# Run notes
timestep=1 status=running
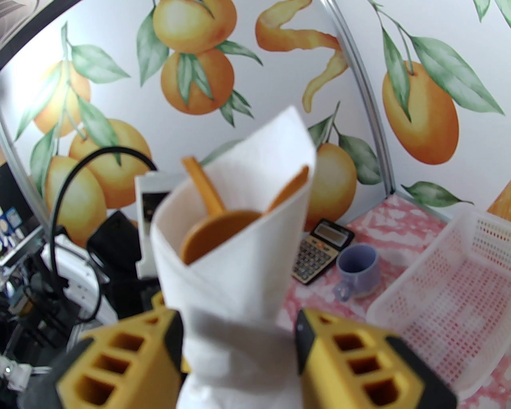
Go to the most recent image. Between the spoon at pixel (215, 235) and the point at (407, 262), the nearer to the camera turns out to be the spoon at pixel (215, 235).
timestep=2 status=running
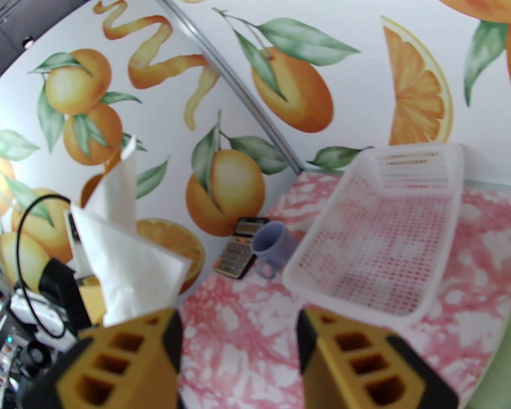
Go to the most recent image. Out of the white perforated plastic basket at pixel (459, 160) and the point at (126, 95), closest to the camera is the white perforated plastic basket at pixel (459, 160).
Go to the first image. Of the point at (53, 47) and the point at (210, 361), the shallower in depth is the point at (210, 361).
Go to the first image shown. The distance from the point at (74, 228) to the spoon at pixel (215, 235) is 77 cm.
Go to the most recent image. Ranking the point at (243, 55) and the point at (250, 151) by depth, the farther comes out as the point at (250, 151).
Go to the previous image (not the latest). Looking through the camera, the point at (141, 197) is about 17 cm away.
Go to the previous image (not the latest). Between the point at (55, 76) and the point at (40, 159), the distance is 24 cm.
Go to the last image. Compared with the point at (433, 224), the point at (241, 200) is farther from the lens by 49 cm.
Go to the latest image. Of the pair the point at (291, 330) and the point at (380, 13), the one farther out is the point at (291, 330).
